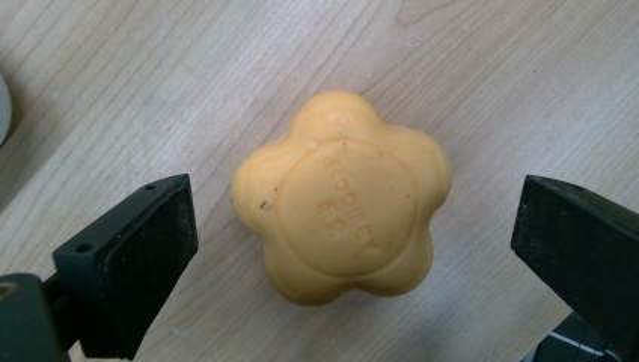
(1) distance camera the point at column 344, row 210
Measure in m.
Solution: 0.088 meters.
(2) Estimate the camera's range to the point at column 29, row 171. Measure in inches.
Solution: 4.8 inches.
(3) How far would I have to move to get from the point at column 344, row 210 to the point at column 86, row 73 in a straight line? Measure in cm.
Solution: 10.6 centimeters.
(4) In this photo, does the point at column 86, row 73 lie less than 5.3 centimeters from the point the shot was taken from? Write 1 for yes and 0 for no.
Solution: 0
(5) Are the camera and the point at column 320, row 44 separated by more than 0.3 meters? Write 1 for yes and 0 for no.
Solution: 0
